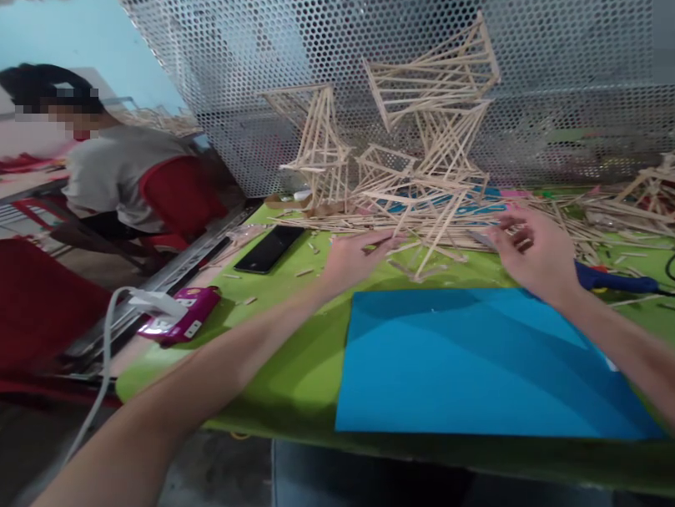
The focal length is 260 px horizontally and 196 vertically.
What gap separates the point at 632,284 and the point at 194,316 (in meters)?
0.606

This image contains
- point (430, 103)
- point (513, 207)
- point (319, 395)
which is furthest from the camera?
point (513, 207)

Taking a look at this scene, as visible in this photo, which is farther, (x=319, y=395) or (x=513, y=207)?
(x=513, y=207)

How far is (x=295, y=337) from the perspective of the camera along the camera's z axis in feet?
1.208

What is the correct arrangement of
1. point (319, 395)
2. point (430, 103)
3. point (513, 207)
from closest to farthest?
point (319, 395)
point (430, 103)
point (513, 207)

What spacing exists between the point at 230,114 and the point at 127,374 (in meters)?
0.643

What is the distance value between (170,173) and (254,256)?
774mm

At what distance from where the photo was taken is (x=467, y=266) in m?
0.410

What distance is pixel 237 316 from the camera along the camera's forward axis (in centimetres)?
42.8

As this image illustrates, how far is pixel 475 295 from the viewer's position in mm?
366

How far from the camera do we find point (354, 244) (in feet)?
1.102

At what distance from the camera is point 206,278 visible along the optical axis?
518 millimetres

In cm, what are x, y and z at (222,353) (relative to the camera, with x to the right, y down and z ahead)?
(-11.8, 13.9, 30.1)

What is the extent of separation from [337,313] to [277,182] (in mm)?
556

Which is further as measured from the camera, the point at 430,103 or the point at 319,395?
the point at 430,103

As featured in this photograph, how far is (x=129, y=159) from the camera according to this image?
115.5 cm

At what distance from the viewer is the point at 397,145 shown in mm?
597

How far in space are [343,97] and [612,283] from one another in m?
0.632

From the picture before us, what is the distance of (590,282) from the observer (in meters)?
0.322

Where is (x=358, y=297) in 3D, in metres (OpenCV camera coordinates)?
(0.034, 0.090, 0.404)

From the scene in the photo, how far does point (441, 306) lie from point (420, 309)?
0.105 feet

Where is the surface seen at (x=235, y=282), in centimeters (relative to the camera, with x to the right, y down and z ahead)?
(-17.5, 6.6, 49.4)
